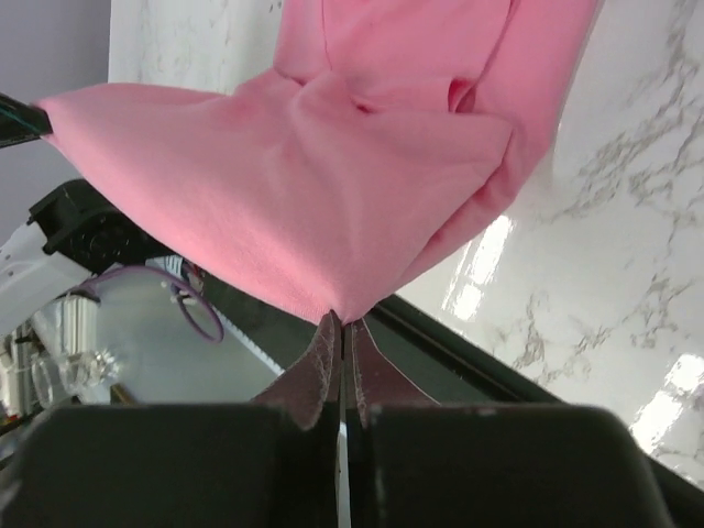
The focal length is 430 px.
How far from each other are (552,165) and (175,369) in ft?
1.809

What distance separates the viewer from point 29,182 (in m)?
0.647

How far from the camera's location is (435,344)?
331mm

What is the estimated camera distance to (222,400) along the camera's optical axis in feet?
1.757

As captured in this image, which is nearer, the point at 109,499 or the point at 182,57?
the point at 109,499

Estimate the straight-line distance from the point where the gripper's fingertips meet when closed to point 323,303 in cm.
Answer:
1.0

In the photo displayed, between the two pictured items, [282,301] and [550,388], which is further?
[550,388]

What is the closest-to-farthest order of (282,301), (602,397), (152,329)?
(282,301)
(602,397)
(152,329)

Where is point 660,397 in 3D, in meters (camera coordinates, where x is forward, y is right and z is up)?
(0.239, 0.175, -0.075)

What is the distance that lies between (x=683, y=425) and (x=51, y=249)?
49.2 cm

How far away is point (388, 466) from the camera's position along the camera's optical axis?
3.1cm

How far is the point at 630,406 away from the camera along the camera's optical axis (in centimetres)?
25.0

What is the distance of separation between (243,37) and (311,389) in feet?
1.385

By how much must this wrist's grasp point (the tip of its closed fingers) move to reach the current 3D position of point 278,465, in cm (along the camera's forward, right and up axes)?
(-11.2, -0.4, 0.3)

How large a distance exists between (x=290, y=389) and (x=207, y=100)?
0.256m

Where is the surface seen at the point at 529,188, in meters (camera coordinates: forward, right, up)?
(0.267, 0.112, 0.048)

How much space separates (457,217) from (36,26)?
654 millimetres

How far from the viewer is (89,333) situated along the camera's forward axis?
2.684 feet

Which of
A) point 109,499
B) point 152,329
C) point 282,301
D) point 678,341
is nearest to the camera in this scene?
point 109,499

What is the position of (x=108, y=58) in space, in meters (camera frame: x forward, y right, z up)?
(0.646, -0.367, 0.313)

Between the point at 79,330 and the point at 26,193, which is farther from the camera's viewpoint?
the point at 79,330

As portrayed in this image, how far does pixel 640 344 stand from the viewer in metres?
0.241

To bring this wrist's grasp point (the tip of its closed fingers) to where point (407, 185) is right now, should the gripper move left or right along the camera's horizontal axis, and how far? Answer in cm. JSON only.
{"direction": "right", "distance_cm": 3.2}

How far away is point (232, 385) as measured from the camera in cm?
51.9

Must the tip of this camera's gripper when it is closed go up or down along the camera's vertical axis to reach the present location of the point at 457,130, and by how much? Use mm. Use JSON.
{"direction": "up", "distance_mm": 103}

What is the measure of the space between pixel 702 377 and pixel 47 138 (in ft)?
1.334

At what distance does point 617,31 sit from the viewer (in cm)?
22.6
